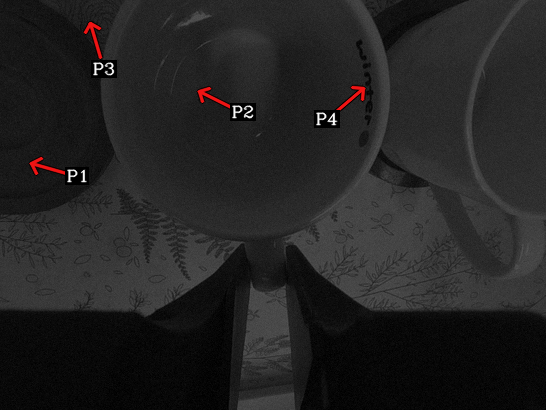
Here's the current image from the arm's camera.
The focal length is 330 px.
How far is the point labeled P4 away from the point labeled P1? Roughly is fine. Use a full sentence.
The direct distance between the point labeled P4 and the point labeled P1 works out to 169 mm.

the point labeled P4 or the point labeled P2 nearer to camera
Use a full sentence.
Out of the point labeled P4 and the point labeled P2, closest to the camera is the point labeled P4.

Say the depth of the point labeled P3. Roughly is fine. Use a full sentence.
The estimated depth of the point labeled P3 from the camera is 164 mm.

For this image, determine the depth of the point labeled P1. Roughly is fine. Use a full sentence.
Seen from the camera, the point labeled P1 lies at a depth of 171 mm.

